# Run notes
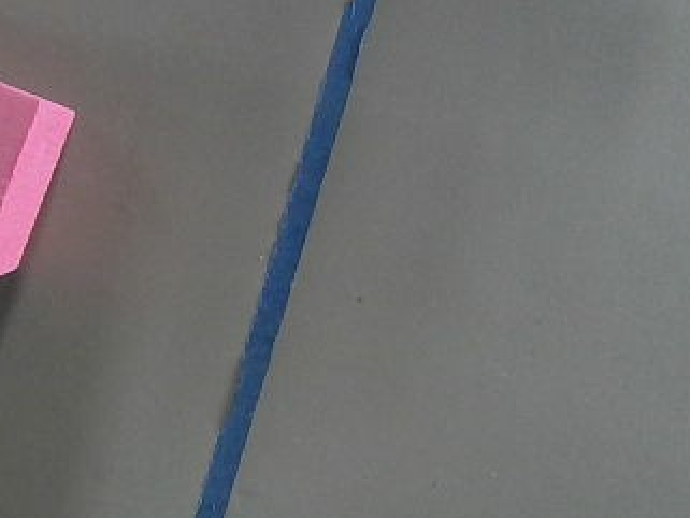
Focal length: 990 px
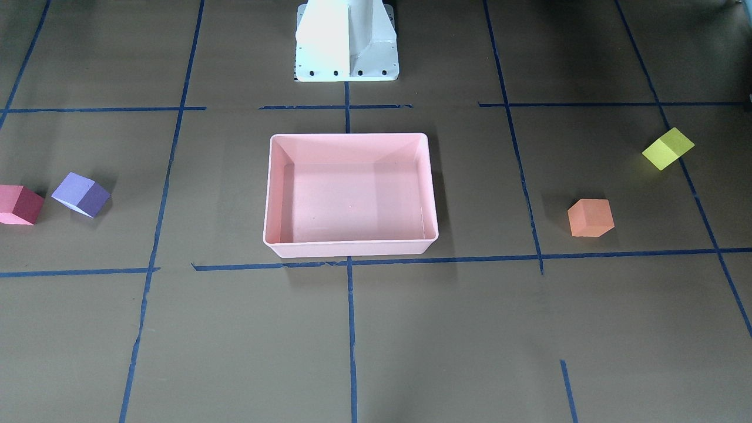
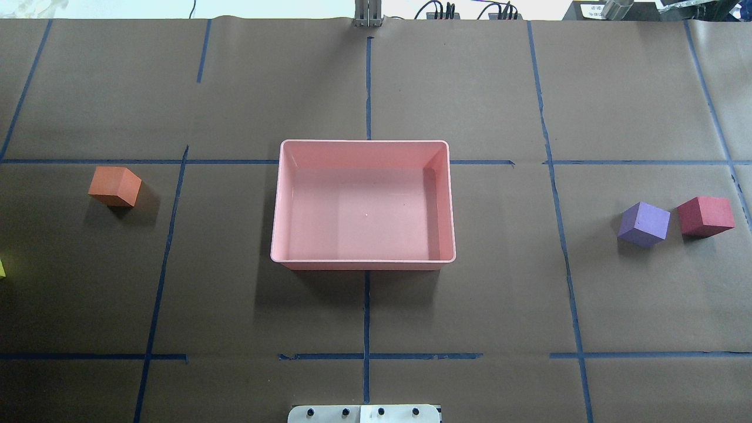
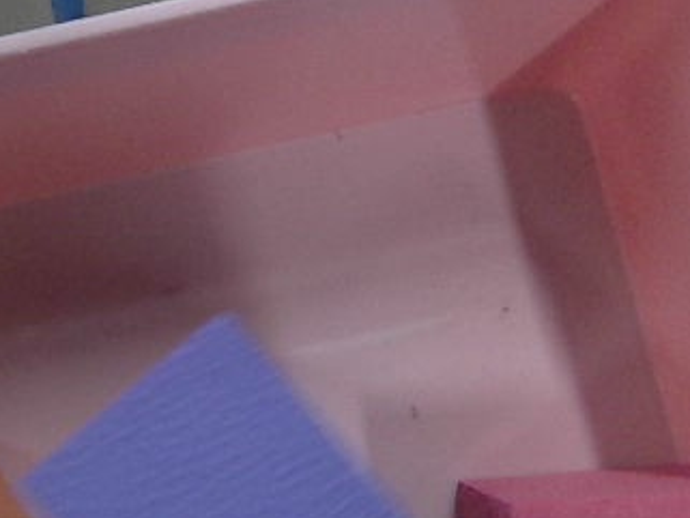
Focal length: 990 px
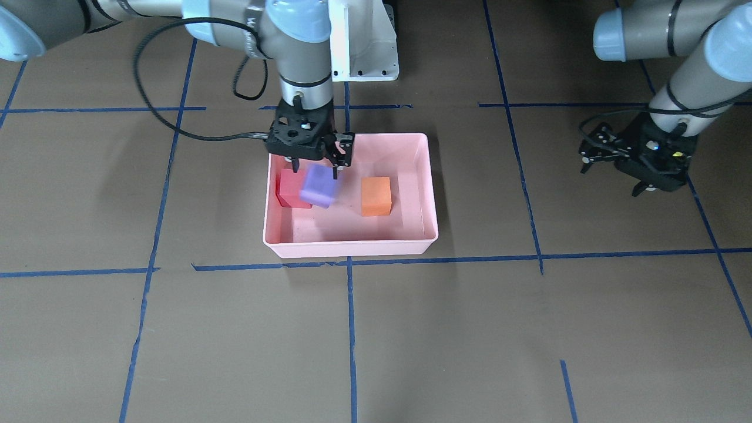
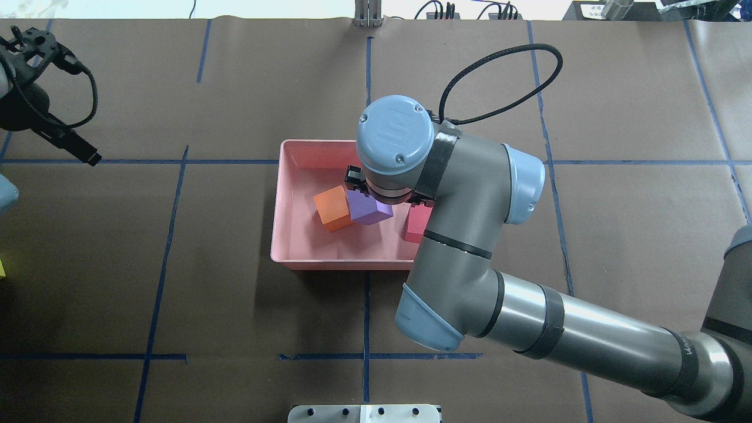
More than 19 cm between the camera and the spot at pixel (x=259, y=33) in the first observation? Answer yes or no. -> yes
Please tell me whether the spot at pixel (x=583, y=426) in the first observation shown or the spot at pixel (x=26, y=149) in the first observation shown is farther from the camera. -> the spot at pixel (x=583, y=426) in the first observation shown
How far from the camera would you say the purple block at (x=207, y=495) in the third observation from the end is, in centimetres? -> approx. 21.3 cm
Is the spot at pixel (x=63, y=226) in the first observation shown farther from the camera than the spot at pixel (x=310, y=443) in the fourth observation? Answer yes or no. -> yes
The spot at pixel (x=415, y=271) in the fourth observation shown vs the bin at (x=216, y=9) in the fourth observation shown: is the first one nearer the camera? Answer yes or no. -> no
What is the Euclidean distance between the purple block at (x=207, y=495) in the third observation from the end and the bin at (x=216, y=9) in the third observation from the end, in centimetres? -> approx. 10.2 cm
